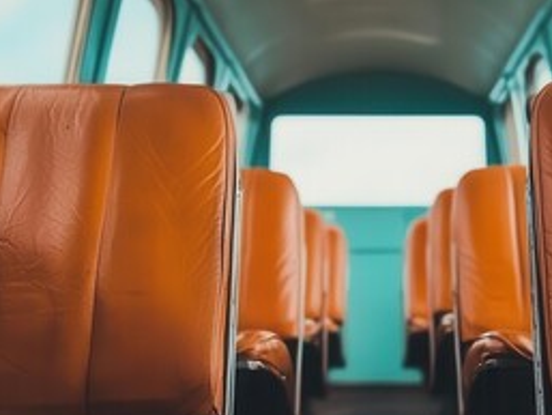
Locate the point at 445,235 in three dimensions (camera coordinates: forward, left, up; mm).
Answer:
(3038, -796, -130)

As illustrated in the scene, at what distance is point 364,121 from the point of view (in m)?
5.70

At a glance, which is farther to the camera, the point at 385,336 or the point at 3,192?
the point at 385,336

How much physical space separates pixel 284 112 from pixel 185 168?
15.1ft

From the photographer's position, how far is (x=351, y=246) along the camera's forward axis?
18.4ft

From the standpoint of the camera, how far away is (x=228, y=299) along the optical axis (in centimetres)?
124

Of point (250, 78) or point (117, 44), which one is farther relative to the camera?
point (250, 78)

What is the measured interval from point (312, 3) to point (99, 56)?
1885mm

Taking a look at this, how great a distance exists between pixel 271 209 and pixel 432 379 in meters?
1.10

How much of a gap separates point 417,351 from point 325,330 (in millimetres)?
703

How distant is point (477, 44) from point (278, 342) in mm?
3692

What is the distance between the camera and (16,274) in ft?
4.11

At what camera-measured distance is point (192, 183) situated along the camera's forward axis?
1.26 metres

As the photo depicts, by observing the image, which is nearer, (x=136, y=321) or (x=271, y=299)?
(x=136, y=321)

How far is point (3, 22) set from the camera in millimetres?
2525

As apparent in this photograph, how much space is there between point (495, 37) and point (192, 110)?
3.85m

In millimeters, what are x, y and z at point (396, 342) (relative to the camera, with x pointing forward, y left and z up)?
(5595, -1035, -1158)

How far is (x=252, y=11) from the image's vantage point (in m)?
4.49

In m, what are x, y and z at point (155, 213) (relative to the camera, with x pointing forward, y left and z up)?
(1.25, 0.21, -0.01)

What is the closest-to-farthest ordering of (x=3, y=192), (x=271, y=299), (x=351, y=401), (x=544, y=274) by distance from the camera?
1. (x=544, y=274)
2. (x=3, y=192)
3. (x=271, y=299)
4. (x=351, y=401)

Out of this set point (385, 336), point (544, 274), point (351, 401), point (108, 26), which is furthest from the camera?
point (385, 336)

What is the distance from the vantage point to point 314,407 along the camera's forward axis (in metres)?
4.20

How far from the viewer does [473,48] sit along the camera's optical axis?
487cm
